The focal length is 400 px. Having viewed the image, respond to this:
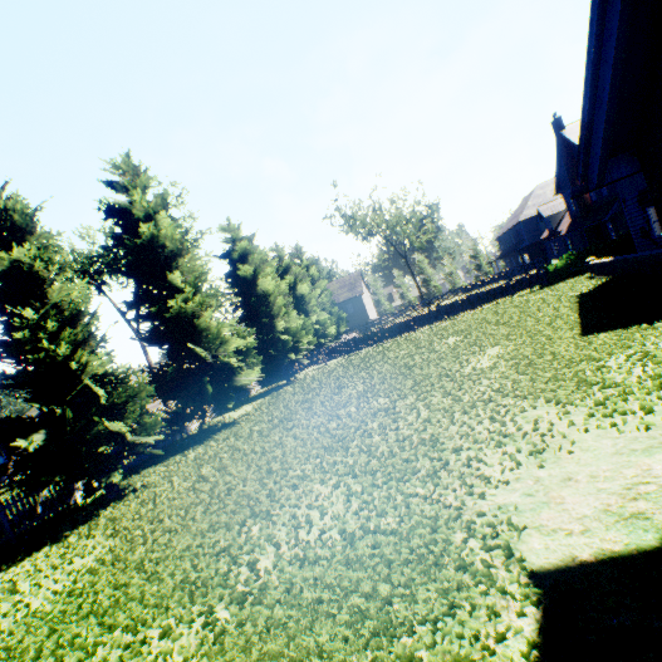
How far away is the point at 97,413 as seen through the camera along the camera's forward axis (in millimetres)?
12701

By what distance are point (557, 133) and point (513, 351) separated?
30855 millimetres

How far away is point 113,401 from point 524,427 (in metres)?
12.0

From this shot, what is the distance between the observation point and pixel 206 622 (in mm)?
4541

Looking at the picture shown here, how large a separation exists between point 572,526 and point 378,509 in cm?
250

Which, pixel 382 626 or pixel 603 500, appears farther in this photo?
pixel 603 500

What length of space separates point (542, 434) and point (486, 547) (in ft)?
8.69

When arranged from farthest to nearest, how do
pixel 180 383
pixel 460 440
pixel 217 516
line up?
pixel 180 383
pixel 217 516
pixel 460 440

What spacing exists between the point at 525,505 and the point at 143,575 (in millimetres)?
5861

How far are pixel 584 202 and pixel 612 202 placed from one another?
14.7ft

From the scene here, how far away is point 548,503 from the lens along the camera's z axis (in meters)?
4.36

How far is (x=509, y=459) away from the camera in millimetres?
5549

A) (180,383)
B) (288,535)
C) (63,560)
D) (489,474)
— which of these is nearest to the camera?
(489,474)

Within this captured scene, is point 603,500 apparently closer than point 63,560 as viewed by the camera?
Yes

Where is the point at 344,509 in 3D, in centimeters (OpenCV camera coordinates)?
(21, 271, 597)

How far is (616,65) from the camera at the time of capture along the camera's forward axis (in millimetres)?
3810

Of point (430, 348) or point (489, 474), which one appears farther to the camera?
point (430, 348)

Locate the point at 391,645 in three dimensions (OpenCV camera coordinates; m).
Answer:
(0.51, 2.65, 3.27)

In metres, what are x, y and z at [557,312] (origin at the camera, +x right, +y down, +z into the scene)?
(8.95, -0.72, 15.63)

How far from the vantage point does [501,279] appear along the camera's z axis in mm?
54481

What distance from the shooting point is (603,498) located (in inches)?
161

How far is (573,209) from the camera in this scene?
3854cm

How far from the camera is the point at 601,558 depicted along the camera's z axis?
334 centimetres
